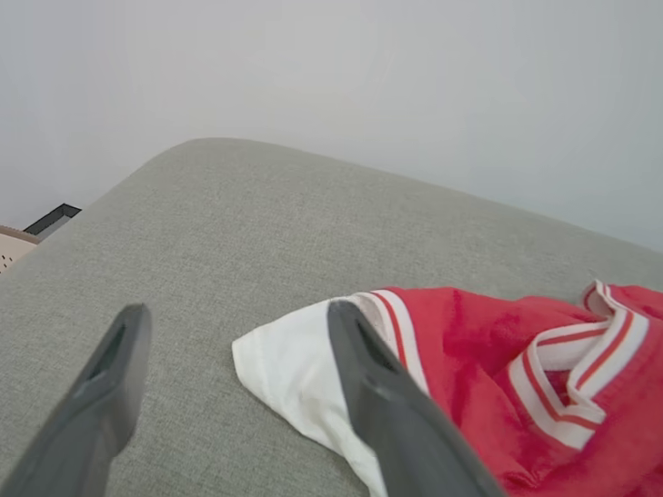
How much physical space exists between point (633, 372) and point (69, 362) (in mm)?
286

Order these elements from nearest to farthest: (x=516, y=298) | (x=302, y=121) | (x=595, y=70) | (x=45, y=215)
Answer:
1. (x=516, y=298)
2. (x=595, y=70)
3. (x=302, y=121)
4. (x=45, y=215)

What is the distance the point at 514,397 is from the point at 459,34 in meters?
0.473

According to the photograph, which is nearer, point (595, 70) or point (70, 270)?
point (70, 270)

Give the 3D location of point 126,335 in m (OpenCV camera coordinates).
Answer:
(-0.039, 0.017, 0.080)

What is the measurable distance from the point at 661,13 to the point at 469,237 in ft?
1.170

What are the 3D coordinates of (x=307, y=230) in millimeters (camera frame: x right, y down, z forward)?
(-20, -15, 380)

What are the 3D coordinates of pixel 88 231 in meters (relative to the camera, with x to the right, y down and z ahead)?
(-0.195, -0.014, 0.335)

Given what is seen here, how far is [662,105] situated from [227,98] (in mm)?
549

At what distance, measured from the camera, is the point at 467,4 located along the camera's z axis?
55.2 cm

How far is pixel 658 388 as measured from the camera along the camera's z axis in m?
0.225

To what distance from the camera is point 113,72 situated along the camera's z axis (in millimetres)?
682

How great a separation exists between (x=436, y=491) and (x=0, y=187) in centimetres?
88.6

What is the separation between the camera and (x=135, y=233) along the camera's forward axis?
33.9cm

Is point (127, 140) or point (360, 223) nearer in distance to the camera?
point (360, 223)

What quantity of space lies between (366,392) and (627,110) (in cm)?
64.5

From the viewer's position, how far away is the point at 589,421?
216mm

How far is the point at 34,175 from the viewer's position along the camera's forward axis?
77.7 cm

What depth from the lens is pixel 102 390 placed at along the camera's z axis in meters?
0.067

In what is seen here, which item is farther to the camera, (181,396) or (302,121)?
(302,121)

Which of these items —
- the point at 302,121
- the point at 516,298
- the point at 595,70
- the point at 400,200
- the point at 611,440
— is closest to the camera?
the point at 611,440

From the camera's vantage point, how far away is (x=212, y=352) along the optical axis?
0.258 metres

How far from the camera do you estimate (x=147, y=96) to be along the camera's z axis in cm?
69.8
